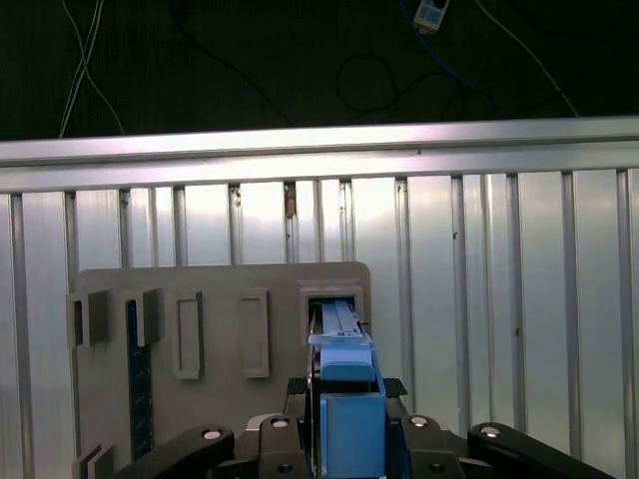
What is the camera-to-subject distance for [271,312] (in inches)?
10.82

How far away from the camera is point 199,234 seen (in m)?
0.286

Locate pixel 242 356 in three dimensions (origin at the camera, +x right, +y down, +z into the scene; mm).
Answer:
(-52, 78, 274)

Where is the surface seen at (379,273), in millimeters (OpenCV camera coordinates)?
(45, 22, 285)

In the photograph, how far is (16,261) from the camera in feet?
0.941

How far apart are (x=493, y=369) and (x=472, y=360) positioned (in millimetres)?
17

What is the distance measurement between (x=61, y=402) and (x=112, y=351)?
2.30 inches

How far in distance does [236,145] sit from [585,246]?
0.263 m

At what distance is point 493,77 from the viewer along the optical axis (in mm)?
1111

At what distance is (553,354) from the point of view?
0.284 metres

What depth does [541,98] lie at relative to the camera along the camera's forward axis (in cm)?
111.2

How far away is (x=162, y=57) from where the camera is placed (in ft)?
3.661

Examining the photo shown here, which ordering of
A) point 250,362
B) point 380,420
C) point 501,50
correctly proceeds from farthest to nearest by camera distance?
point 501,50 > point 250,362 > point 380,420

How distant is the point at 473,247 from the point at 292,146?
150mm

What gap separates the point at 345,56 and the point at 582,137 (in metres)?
0.951

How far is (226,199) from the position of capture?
11.24 inches

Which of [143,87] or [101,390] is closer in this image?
[101,390]

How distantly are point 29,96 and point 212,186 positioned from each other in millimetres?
1186

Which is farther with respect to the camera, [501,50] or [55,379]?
[501,50]

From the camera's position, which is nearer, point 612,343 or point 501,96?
point 612,343

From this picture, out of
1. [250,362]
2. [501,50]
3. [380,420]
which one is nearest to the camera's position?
[380,420]

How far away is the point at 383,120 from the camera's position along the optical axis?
3.654ft

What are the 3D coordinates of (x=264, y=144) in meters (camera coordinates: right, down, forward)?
(-0.038, -0.071, 0.284)
